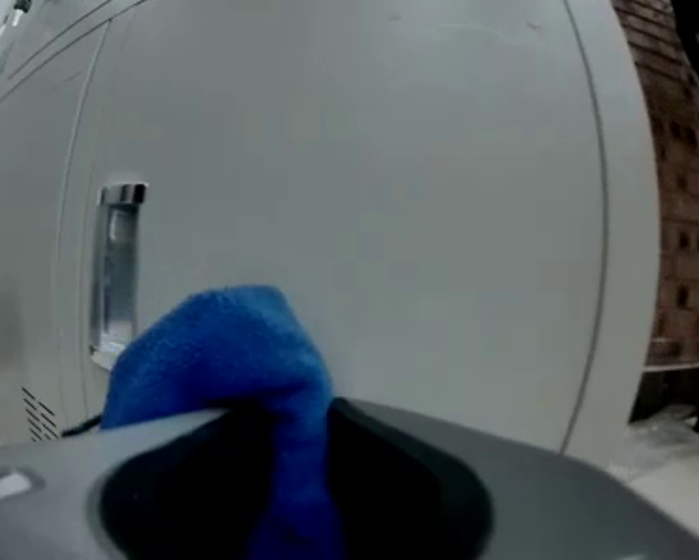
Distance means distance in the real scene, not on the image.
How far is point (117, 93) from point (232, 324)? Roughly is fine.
7 inches.
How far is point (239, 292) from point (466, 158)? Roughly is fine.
4 inches.
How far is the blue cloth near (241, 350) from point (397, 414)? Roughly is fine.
2 inches.
